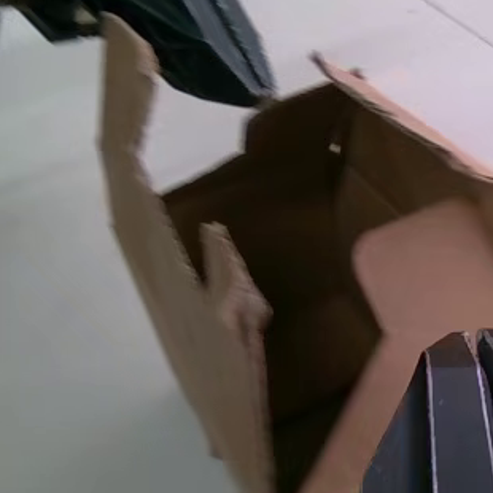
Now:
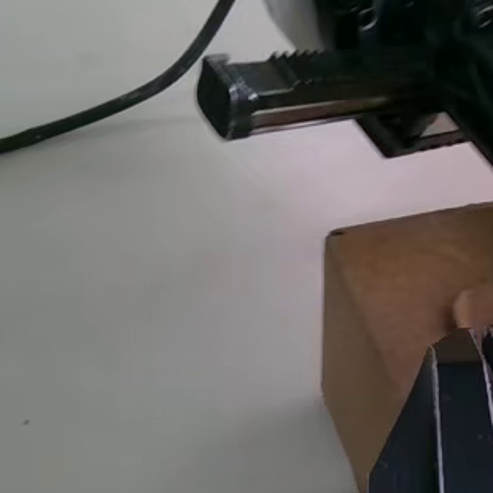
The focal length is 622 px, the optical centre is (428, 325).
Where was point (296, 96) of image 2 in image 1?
moved
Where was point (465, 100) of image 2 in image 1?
moved
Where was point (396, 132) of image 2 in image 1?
moved
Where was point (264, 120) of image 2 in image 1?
moved
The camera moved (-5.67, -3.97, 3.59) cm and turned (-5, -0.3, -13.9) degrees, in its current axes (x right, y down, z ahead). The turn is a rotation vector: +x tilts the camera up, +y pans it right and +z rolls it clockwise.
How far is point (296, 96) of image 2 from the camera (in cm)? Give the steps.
In image 1: it moved, so can't triangulate
Depth by eye ~ 11.5 cm
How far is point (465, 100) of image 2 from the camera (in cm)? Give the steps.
In image 1: it moved, so can't triangulate
Depth by eye ~ 12.9 cm
